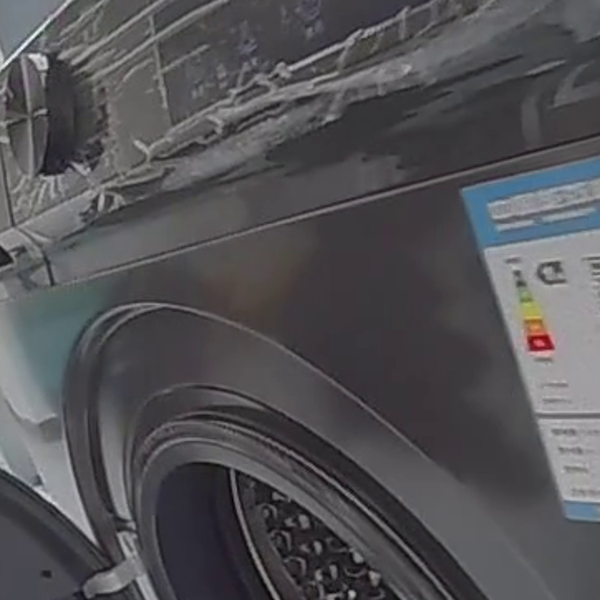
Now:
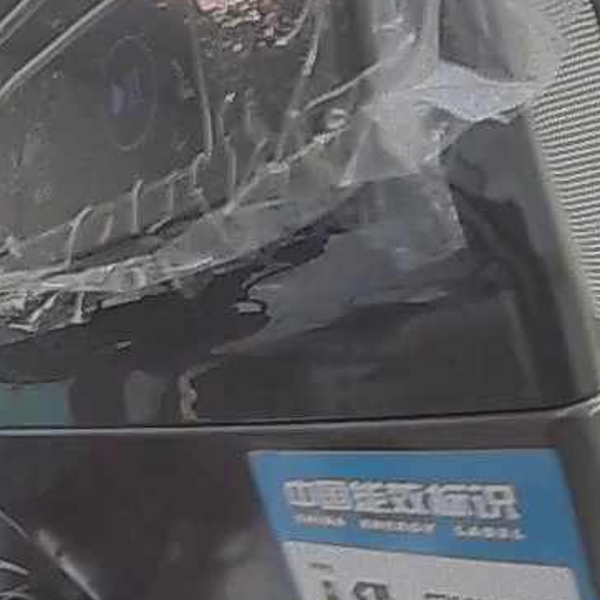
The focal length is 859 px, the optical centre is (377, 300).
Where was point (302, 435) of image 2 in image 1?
[504, 166]
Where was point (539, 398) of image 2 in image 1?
out of view
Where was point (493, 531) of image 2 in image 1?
out of view
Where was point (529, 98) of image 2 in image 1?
out of view
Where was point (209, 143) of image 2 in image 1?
out of view
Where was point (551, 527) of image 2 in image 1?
out of view
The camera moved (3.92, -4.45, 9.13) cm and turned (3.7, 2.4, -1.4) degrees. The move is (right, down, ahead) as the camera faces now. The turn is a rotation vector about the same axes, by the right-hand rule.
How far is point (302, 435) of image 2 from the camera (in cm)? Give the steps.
In image 1: (504, 166)
Lens distortion: small
With the camera's turn undone = (504, 166) rotated by (-3.7, -2.4, 1.4) degrees = (469, 226)
Parallax in y = 226 − 435 = -209 px
Pixels from centre = 226 − 300 = -74 px
Depth = (focal length × move down − pixels from centre × move ahead) / parallax = (859 × (-4.45) − (-74) × 9.13) / (-209) = (-3822.55 − (-675.62)) / (-209) = -3146.93 / (-209) = 15.1 cm
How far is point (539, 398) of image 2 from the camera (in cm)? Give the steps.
In image 1: out of view, so can't triangulate
Depth by eye ≈ 11.5 cm
